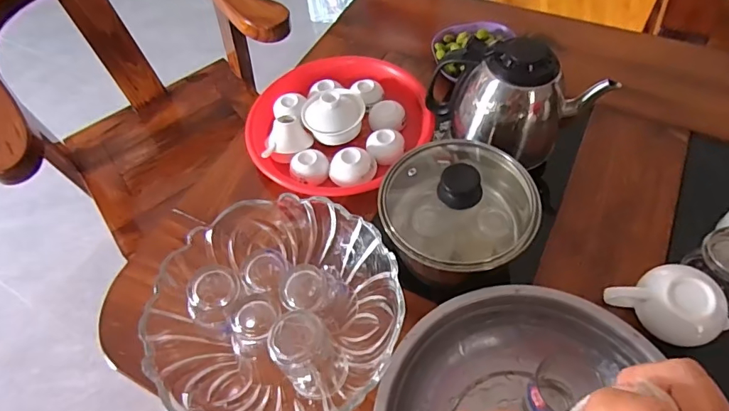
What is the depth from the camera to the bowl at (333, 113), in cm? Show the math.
Edges: (301, 116), (364, 116)
Actual size across the line of sight: about 8.7 cm
Size in the image = 364 - 301 = 63 px
Focal length: about 470 px
Depth = focal length * actual size / size in the image = 470 * 8.7 / 63 = 64.9 cm
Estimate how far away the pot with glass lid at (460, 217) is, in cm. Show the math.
Edges: (377, 212), (542, 212)
Actual size across the line of sight: about 18.1 cm
Size in the image = 542 - 377 = 165 px
Depth = focal length * actual size / size in the image = 470 * 18.1 / 165 = 51.6 cm
